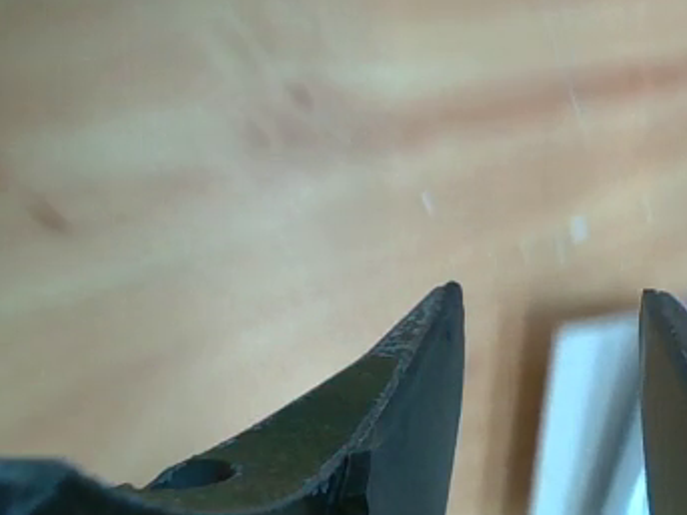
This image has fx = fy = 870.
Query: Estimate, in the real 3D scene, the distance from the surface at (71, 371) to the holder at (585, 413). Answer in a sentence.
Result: In the real scene, the surface at (71, 371) and the holder at (585, 413) are separated by 17.6 cm, point to point.
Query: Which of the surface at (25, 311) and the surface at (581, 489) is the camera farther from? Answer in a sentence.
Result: Comparing the surface at (25, 311) with the surface at (581, 489), the object at greater depth is the surface at (581, 489).
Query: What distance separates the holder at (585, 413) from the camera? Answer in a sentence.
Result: From the lens, the holder at (585, 413) is about 32.3 cm away.
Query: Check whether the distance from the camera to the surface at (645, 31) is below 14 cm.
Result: No
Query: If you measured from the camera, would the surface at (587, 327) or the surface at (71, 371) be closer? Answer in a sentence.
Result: Out of the surface at (587, 327) and the surface at (71, 371), closest to the camera is the surface at (71, 371).
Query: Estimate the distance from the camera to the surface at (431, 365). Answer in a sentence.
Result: Seen from the camera, the surface at (431, 365) lies at a depth of 10.8 cm.
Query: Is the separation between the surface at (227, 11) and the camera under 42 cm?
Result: Yes
